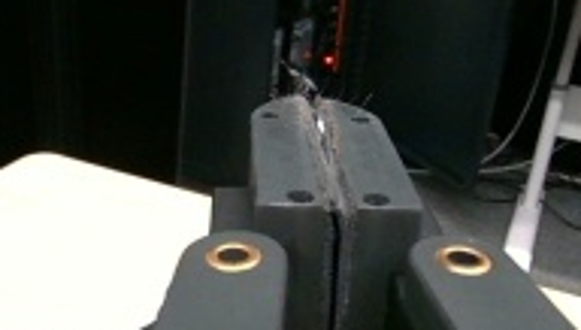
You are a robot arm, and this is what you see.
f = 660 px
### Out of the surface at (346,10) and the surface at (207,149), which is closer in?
surface at (207,149)

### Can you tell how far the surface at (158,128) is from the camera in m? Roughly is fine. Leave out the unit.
1.5

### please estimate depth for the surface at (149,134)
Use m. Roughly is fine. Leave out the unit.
1.5

